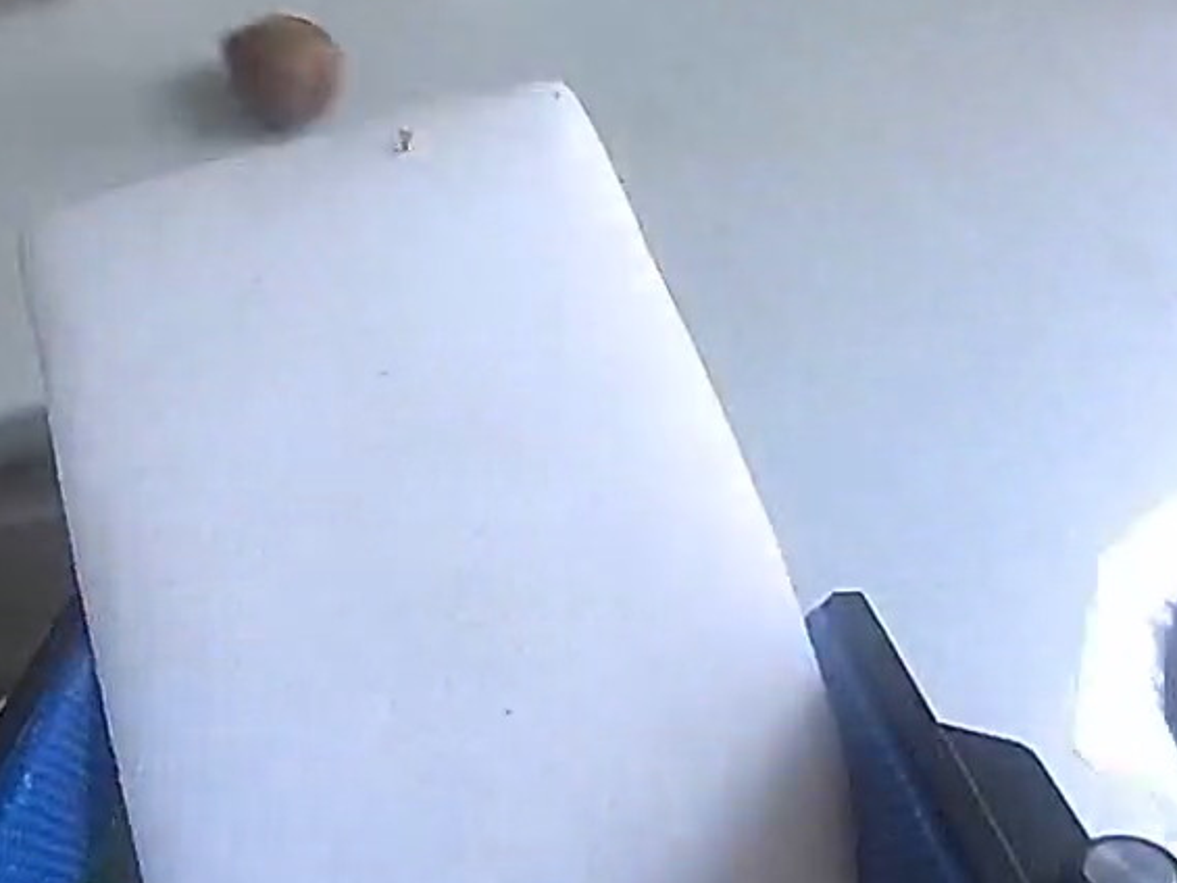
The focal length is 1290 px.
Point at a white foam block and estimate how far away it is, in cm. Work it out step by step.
Pixel: (423, 594)
Edge pixels: (111, 732), (782, 557)
Size in pixels = √((782 - 111)² + (732 - 557)²) = 693 px
Real size ≈ 6.0 cm
Distance = focal length · real size / size in pixels = 1290 · 6.0 / 693 = 11.2 cm
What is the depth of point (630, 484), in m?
0.113
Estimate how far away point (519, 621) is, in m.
0.107
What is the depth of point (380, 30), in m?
0.384
